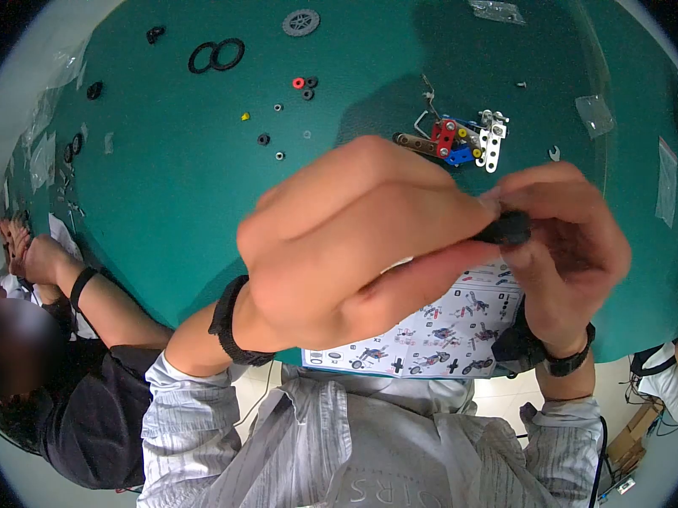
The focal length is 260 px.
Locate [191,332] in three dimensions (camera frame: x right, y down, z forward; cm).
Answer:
(-15.0, 7.7, 22.7)

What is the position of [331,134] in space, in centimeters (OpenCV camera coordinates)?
(-0.7, -10.1, 20.4)

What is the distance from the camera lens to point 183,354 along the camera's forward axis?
223mm

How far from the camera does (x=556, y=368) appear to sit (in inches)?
6.16

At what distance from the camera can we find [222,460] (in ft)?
0.61

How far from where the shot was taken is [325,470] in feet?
0.62

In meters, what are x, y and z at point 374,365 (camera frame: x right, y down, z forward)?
(0.039, 0.125, 0.271)

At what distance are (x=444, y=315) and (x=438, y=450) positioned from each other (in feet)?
0.54

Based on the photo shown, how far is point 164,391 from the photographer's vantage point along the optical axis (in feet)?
0.69

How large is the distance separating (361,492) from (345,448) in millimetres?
60

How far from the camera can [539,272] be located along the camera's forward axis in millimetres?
88

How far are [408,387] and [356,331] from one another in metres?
0.31

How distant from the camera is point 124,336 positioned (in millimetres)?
273

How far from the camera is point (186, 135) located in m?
0.23

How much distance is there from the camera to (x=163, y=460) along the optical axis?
14.4 centimetres
